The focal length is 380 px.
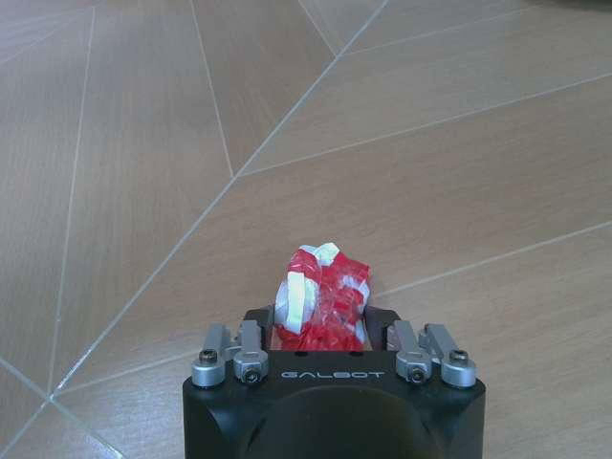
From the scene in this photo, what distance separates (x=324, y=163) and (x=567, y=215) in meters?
0.18

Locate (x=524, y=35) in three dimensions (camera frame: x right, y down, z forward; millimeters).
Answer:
(236, -209, 392)

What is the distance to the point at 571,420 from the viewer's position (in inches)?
7.52

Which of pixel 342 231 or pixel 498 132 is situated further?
pixel 498 132

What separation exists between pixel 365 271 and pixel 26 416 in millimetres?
218

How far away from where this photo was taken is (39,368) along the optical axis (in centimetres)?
23.7

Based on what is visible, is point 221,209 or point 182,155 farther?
point 182,155

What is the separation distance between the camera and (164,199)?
30.9 cm

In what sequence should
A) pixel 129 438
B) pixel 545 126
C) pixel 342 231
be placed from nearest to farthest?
pixel 129 438 < pixel 342 231 < pixel 545 126

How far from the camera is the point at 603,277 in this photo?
0.763 feet

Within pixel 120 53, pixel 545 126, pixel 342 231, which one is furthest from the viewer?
pixel 120 53

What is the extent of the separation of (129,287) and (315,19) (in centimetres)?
38.6

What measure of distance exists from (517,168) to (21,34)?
2.113 feet

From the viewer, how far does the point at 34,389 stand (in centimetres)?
22.9

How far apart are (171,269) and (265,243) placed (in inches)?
2.74

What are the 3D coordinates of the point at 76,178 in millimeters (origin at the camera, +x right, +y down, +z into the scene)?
(-203, -49, 336)

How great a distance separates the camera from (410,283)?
0.24m

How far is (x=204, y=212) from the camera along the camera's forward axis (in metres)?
0.30

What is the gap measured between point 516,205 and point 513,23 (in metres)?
0.26

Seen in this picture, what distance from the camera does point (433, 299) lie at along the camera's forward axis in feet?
0.77

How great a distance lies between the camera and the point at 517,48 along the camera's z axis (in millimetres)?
381

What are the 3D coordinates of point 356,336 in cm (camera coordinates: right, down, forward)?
(2.9, 5.4, 19.5)

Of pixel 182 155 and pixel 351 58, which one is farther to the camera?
pixel 351 58
